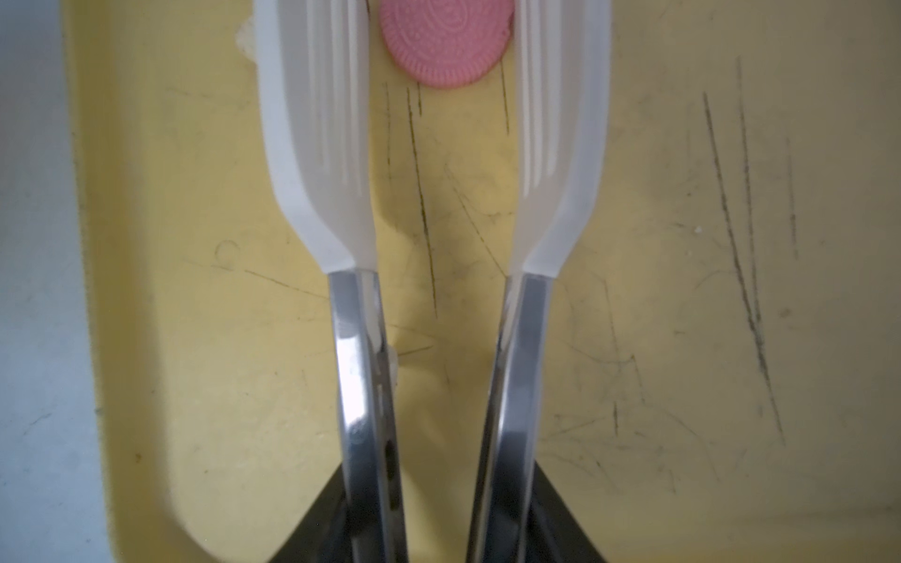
> Does the TCP fall short of the pink cookie after 100 mm along its heading?
No
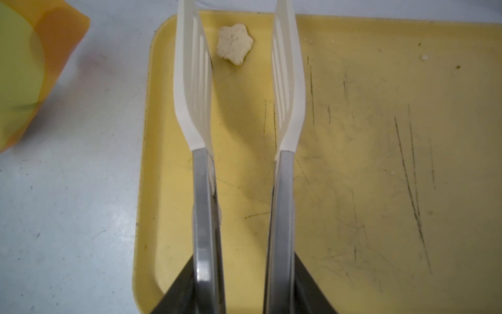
> Does the TCP fall short of the yellow tray seen at (380, 136) after 100 mm along its heading?
No
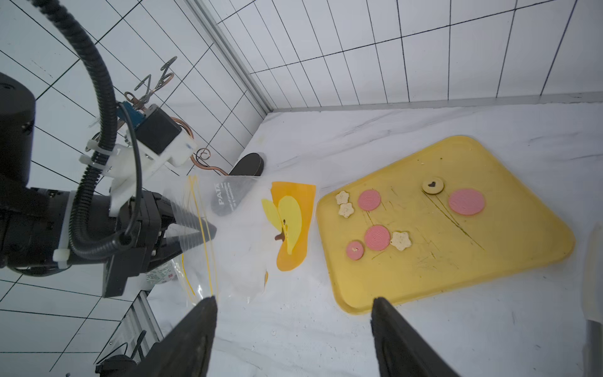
> Does the TCP fall short of the yellow tray seen at (457, 261) after 300 mm along its heading?
No
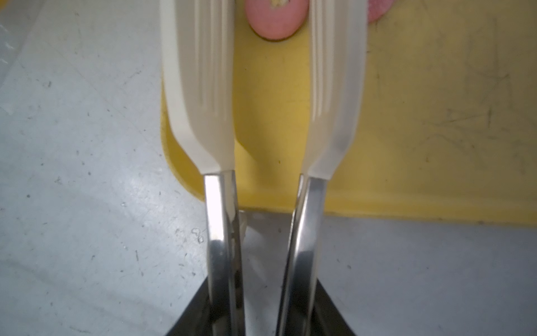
> Does the TCP fall short of the pink cookie seen at (274, 20) after 80 mm along its heading?
No
